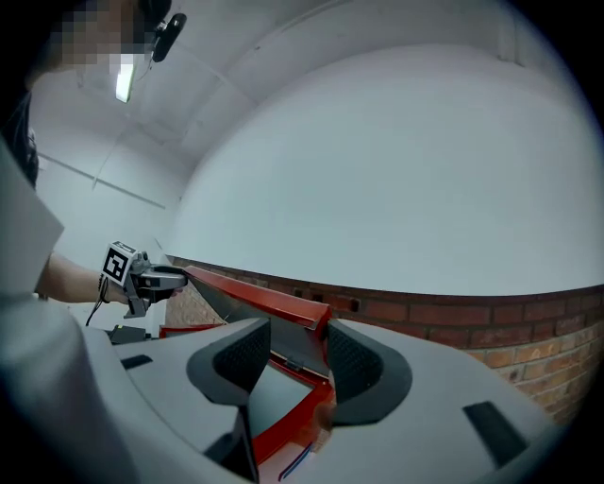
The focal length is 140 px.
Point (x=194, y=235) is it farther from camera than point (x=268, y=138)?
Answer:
yep
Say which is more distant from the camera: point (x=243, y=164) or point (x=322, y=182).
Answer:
point (x=243, y=164)
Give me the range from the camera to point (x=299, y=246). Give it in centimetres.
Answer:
~36.6cm
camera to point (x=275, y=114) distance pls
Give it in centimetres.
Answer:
~78.1cm
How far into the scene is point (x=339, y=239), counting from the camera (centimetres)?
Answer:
~31.4cm
